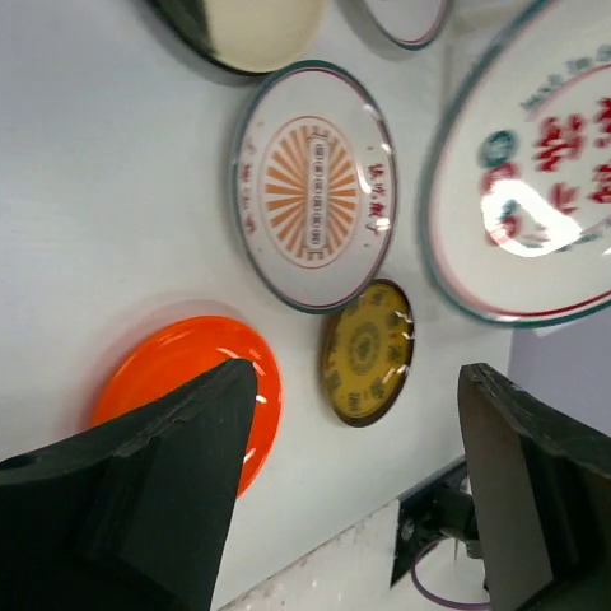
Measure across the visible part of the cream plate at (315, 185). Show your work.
Real span ≈ 19.3 cm
Edge pixels: (314, 61), (314, 312)
Span in pixels = 312 - 61 = 251 px
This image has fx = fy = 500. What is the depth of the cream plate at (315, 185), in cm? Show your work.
Distance from the camera = focal length · real span / span in pixels = 500 · 19.3 / 251 = 38.4 cm
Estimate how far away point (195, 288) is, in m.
0.337
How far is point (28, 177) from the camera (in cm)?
24.8
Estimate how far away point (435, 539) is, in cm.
69.3
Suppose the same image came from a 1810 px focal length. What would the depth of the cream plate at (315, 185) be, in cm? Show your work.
Distance from the camera = focal length · real span / span in pixels = 1810 · 19.3 / 251 = 139.2 cm
